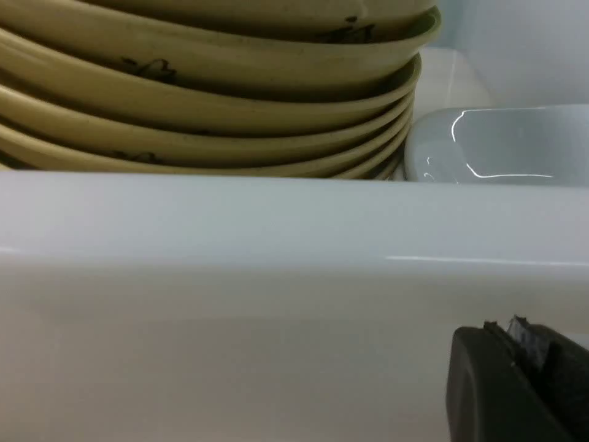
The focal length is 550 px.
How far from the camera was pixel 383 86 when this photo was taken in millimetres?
203

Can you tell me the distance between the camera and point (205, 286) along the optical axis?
106 mm

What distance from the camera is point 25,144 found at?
177mm

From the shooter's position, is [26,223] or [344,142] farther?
[344,142]

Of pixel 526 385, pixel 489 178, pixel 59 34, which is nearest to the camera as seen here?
pixel 526 385

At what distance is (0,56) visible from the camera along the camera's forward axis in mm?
165

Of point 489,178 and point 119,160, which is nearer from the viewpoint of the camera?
point 119,160

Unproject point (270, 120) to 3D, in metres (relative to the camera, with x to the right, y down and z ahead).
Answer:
(-0.007, -0.032, 0.176)

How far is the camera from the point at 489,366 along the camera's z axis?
0.096 m

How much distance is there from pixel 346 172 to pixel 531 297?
0.105m

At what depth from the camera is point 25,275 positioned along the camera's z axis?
0.104m

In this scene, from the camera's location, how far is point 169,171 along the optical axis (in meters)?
0.178

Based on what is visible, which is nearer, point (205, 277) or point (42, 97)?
point (205, 277)

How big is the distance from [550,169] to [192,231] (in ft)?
0.646

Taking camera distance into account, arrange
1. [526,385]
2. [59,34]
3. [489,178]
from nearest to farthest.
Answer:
[526,385], [59,34], [489,178]

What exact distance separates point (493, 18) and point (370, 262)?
0.481 meters

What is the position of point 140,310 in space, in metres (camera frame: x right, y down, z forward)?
(-0.031, 0.018, 0.111)

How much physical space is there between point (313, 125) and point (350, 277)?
9.0 cm

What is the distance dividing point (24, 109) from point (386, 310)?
0.421 ft

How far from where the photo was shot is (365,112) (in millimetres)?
196

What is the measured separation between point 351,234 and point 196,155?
0.270 ft

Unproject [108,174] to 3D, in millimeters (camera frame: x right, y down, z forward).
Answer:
(-40, -10, 119)

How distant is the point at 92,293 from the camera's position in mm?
107
